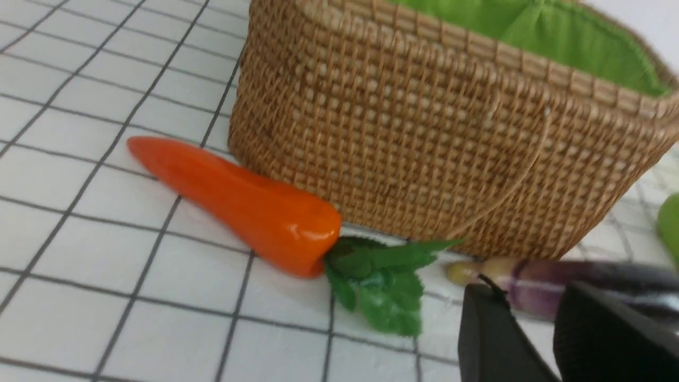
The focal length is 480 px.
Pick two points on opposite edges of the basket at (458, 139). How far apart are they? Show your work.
True size ≈ 24.4 cm
Edges: (236, 102), (658, 160)
Apparent size = √((658 - 236)² + (160 - 102)²) = 426 px
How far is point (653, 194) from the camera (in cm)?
46.5
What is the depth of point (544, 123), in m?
0.234
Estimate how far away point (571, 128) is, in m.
0.236
